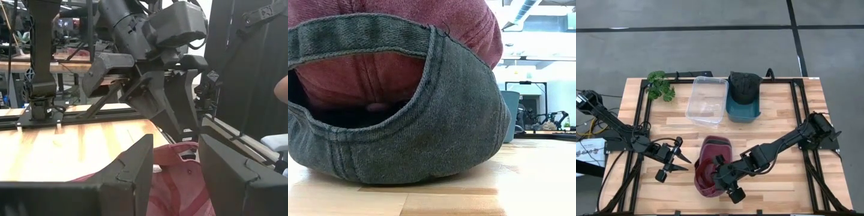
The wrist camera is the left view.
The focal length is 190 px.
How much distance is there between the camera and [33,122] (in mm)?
629

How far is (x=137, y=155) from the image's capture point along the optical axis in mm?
78

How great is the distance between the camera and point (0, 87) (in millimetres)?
2364

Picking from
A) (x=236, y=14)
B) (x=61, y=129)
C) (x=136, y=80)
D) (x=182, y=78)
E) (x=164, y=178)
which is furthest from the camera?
(x=236, y=14)

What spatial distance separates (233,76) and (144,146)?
259.9 cm

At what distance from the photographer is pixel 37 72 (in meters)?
0.571

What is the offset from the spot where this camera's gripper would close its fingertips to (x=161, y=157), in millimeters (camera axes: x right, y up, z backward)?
(4, -45, -151)

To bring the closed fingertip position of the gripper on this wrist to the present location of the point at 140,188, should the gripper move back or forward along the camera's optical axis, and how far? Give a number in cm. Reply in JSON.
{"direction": "back", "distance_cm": 4.1}

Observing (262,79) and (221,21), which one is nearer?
(262,79)

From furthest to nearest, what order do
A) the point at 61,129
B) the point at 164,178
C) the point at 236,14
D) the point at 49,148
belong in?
the point at 236,14 → the point at 61,129 → the point at 49,148 → the point at 164,178

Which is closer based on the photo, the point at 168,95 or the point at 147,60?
the point at 147,60

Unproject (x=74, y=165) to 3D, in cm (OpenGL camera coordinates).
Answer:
(-16.1, -13.5, -46.8)

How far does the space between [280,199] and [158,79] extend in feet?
0.615

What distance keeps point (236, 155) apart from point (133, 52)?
0.170m

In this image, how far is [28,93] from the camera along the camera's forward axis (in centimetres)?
60.3

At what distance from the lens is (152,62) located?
225 millimetres

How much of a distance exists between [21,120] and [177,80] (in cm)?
57.4

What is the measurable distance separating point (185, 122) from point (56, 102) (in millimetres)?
587

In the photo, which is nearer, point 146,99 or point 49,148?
point 146,99

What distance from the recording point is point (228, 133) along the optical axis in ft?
7.916

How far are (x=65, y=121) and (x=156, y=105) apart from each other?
20.44 inches

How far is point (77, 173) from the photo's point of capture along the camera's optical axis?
0.438 meters

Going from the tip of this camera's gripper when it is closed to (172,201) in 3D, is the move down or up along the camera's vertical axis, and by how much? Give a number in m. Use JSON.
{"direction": "down", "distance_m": 0.124}

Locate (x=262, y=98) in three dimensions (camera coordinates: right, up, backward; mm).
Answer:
(1301, 102, -2023)

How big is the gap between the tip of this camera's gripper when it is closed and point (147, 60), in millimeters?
136

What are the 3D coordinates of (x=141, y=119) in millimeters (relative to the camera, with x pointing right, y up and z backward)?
(-8, -42, -730)

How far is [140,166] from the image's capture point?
0.220ft
